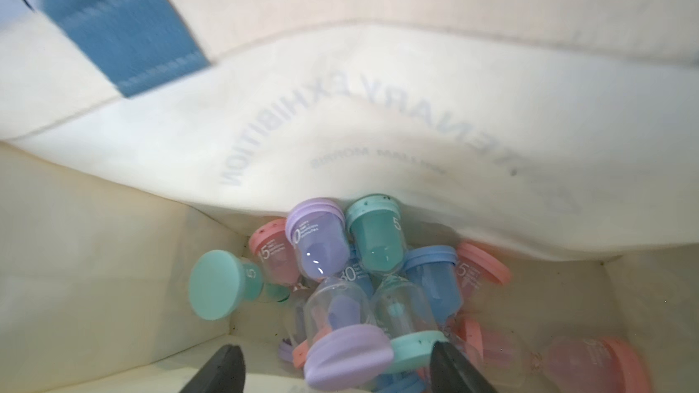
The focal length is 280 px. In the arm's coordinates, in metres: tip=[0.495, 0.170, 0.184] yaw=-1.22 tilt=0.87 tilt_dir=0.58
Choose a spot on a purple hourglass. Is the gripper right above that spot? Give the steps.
Purple hourglass: at (318, 248)
Going straight down, the gripper lands at: (359, 346)
Error right in the image ≈ -0.030 m
Error up in the image ≈ 0.049 m
Image right, in the arm's axes = (cos(yaw), sin(yaw)) = (cos(-1.22), sin(-1.22)) = (0.344, -0.939)
Image up, in the arm's axes = (-sin(yaw), cos(yaw)) = (0.939, 0.344)
Move = error right × image right + error up × image up = -0.030 × (0.344, -0.939) + 0.049 × (0.939, 0.344) = (0.036, 0.045) m
Target = tip + move = (0.495, 0.170) + (0.036, 0.045) = (0.531, 0.215) m
Length of the move = √(0.036² + 0.045²) = 0.058 m
Lined up (within 0.02 m)? 0.058 ≥ 0.02, so no
